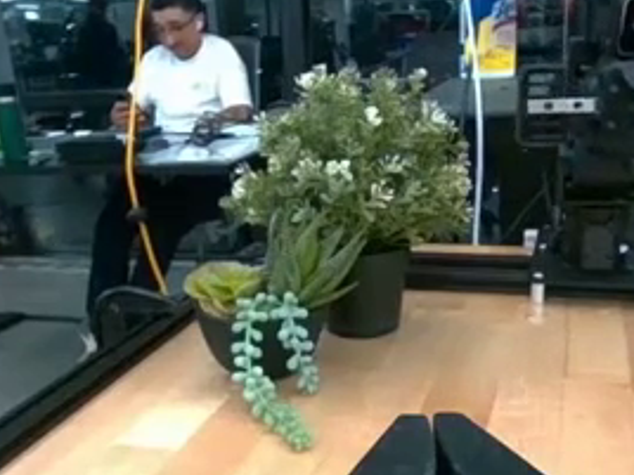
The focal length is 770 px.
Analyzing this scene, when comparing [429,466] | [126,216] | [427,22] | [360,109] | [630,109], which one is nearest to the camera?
[429,466]

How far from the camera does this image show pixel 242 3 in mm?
3542

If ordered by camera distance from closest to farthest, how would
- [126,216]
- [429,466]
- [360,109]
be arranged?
[429,466], [360,109], [126,216]

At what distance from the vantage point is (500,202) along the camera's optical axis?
1095 mm

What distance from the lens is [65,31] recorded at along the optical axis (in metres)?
3.718

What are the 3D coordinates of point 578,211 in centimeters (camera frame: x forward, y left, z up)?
(72.0, -24.7, 2.4)

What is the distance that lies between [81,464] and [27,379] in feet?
7.882

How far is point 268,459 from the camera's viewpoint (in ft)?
1.526

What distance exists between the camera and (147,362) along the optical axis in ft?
2.052

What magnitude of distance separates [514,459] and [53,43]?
156.09 inches

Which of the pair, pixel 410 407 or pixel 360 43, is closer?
pixel 410 407

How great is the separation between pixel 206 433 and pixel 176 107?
91.60 inches

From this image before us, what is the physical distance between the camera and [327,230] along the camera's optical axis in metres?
0.572

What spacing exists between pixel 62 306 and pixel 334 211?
3040 mm

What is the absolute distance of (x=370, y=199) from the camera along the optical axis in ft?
1.881

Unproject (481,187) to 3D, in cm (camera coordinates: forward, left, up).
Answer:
(109.8, -23.5, 6.9)

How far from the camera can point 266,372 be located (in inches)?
21.62

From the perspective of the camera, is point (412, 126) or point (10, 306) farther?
point (10, 306)

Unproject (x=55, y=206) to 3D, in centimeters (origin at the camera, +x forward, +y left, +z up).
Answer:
(390.2, 129.9, 14.5)

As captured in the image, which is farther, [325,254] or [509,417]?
[325,254]

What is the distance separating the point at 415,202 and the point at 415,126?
0.060 m

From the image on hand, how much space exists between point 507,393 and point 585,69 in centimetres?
26.2

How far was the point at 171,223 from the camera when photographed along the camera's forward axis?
2266 mm
